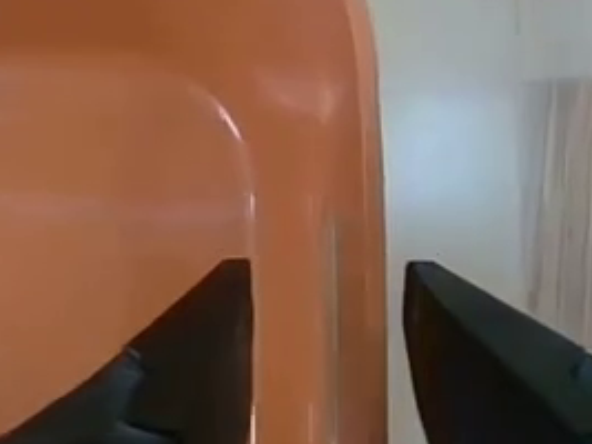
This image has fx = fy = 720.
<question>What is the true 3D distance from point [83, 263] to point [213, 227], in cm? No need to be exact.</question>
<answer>Best guess: 4 cm.</answer>
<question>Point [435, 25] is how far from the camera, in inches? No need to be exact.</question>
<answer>That's 8 in.</answer>
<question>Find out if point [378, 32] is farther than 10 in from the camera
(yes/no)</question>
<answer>no</answer>
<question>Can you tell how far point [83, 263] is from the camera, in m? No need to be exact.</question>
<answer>About 0.20 m from the camera.</answer>
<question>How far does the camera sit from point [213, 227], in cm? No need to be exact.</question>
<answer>20 cm from the camera.</answer>
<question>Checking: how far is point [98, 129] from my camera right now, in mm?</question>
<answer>The camera is 202 mm from point [98, 129].</answer>
